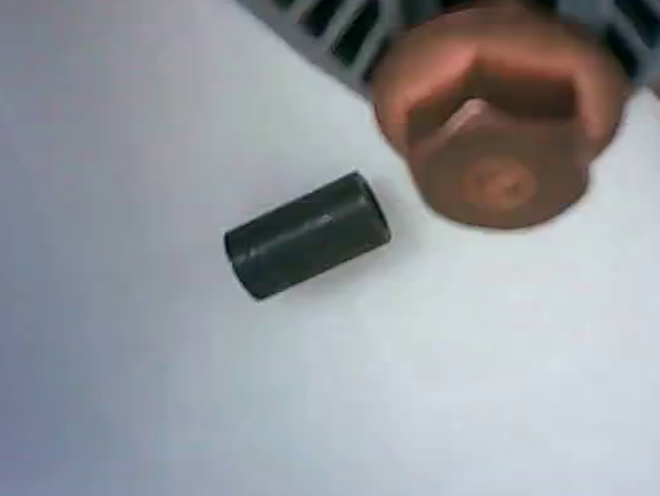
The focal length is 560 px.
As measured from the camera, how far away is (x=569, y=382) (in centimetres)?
27.8

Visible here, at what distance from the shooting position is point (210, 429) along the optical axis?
27.0 cm

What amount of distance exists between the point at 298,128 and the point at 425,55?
8.65 inches

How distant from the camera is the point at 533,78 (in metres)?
0.063

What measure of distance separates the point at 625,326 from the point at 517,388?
6.3 centimetres

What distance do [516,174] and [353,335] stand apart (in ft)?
0.702

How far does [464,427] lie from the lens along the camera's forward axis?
0.275 metres

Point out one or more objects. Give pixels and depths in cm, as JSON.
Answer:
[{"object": "black sleeve", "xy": [308, 234], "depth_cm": 23.5}, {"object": "copper bolt", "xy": [495, 131], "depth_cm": 6.4}]

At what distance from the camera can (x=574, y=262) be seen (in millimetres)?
282

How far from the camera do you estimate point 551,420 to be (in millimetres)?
277

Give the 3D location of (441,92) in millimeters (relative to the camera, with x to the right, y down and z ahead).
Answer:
(13, -18, 65)

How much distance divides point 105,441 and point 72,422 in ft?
0.058

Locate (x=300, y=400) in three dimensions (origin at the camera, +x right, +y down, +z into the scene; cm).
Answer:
(-1.4, 7.3, 27.2)

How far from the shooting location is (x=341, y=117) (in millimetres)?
281

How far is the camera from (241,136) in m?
0.279
